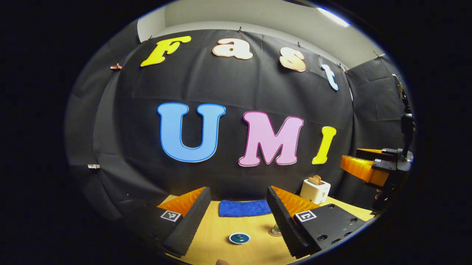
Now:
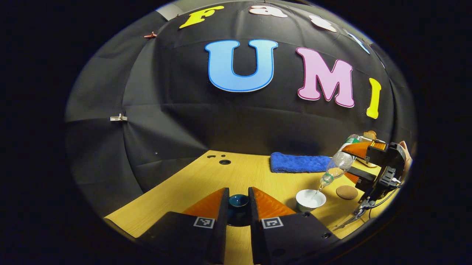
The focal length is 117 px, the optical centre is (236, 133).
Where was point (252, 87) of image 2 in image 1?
[197, 158]
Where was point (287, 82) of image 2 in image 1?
[229, 151]
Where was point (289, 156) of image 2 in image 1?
[235, 203]
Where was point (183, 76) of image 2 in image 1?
[141, 136]
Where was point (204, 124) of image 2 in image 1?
[162, 179]
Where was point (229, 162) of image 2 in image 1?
hidden
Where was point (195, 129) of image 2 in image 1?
[155, 181]
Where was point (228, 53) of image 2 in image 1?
[177, 120]
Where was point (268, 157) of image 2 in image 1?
[218, 203]
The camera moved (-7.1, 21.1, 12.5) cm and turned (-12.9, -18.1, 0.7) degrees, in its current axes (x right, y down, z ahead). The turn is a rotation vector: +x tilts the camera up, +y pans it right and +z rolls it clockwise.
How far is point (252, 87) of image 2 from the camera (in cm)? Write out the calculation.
Same point in image 1: (197, 158)
Lens distortion: too large to triangulate
Estimated depth ≈ 43.5 cm
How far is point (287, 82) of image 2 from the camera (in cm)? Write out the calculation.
Same point in image 1: (229, 151)
Lens distortion: too large to triangulate
Estimated depth ≈ 41.3 cm
